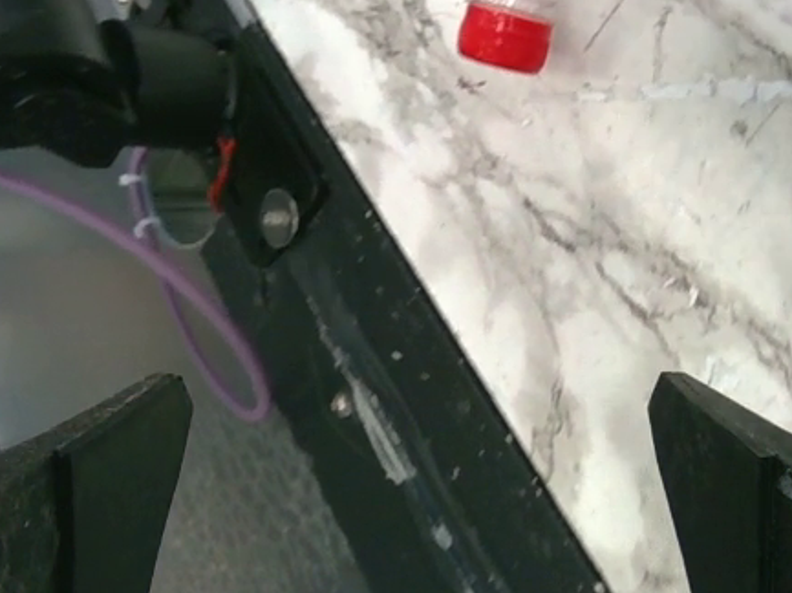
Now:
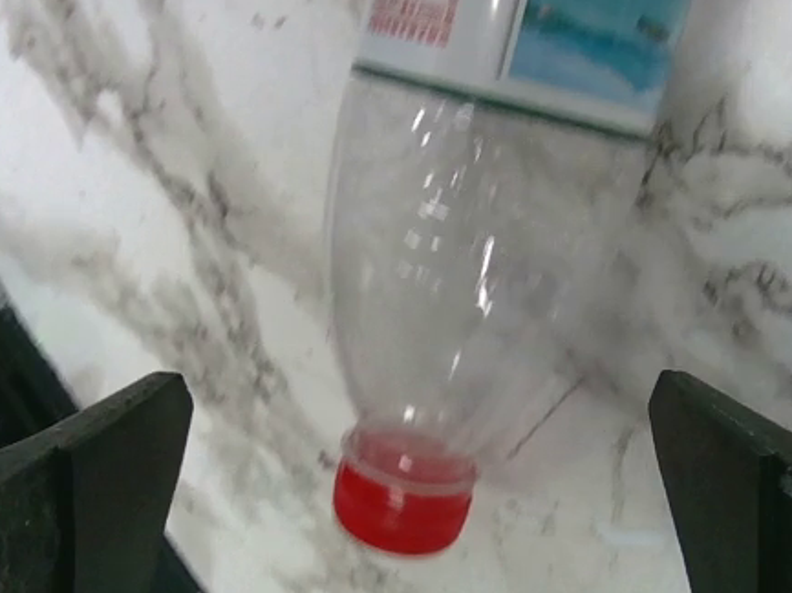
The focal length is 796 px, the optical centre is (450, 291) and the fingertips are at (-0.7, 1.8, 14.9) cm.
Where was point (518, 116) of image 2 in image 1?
out of view
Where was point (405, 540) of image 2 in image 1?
[507, 53]
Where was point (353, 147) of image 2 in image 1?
out of view
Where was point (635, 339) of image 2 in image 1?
out of view
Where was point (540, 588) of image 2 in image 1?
[602, 145]
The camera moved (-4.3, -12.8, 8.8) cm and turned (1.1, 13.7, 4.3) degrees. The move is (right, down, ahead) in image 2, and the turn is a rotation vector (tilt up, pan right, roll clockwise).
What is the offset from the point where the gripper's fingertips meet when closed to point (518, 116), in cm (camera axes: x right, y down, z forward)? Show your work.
In image 1: out of view, so can't triangulate
Depth by eye ≈ 13.7 cm
Right of the camera = (x − centre x) × depth ÷ focal length = (518 − 450) × 13.7 ÷ 796 = 1.2 cm
Down from the camera = (y − centre y) × depth ÷ focal length = (116 − 291) × 13.7 ÷ 796 = -3.0 cm
Offset = (right, down, depth) − fingertips = (1.2, -3.0, 13.7) − (-0.7, 1.8, 14.9) = (1.9, -4.8, -1.2) cm
Is that point where the fingertips would close? no
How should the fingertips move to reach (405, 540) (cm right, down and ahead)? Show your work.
In image 1: (507, 53)
Lens distortion: small
Without the rotation = (507, 53) rotated by (-1.1, -13.7, -4.3) degrees = (298, 70)
Parallax in y = 70 − 540 = -470 px
Pixels from centre = 70 − 291 = -221 px
Depth = (focal length × move down − pixels from centre × move ahead) ÷ parallax = (796 × (-12.8) − (-221) × 8.8) ÷ (-470) = (-10188.8 − (-1944.8)) ÷ (-470) = -8244 ÷ (-470) = 17.5 cm
Right of the camera = (x − centre x) × depth ÷ focal length = (405 − 450) × 17.5 ÷ 796 = -1.0 cm
Down from the camera = (y − centre y) × depth ÷ focal length = (540 − 291) × 17.5 ÷ 796 = 5.5 cm
Offset = (right, down, depth) − fingertips = (-1.0, 5.5, 17.5) − (-0.7, 1.8, 14.9) = (-0.3, 3.7, 2.6) cm
Is that point where the fingertips would close? no
